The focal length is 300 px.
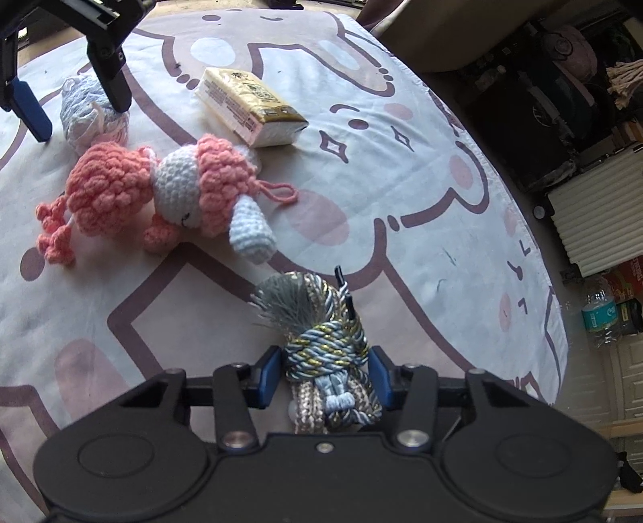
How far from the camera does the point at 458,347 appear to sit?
23.7 centimetres

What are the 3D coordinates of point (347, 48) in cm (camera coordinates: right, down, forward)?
(2.8, -31.3, 31.8)

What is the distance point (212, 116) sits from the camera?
0.630 feet

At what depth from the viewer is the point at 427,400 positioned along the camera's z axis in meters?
0.071

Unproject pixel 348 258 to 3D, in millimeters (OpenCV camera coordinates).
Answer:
(15, -15, 208)

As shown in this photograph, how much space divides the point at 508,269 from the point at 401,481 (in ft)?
1.148

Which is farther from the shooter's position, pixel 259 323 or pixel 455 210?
pixel 455 210

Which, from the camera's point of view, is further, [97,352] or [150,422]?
[97,352]

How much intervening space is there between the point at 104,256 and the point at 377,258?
18.5 cm

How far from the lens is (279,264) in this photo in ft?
0.599

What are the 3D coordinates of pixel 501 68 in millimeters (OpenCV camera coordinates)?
(570, -688, 670)

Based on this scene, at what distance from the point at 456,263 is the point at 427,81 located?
83.3 cm

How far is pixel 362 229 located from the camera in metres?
0.224

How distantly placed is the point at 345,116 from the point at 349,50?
0.162 m

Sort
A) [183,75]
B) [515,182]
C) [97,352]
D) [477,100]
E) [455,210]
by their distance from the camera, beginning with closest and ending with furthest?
[97,352], [183,75], [455,210], [477,100], [515,182]

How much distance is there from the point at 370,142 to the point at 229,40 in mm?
196

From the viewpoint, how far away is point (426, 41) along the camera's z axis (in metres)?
0.545

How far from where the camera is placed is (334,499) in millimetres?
42

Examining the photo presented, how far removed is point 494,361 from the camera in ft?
0.850

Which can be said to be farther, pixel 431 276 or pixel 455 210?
pixel 455 210

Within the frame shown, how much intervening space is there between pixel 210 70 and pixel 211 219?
12.5 cm

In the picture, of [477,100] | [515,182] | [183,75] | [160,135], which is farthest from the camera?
[515,182]

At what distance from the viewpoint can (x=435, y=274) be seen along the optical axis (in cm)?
24.7
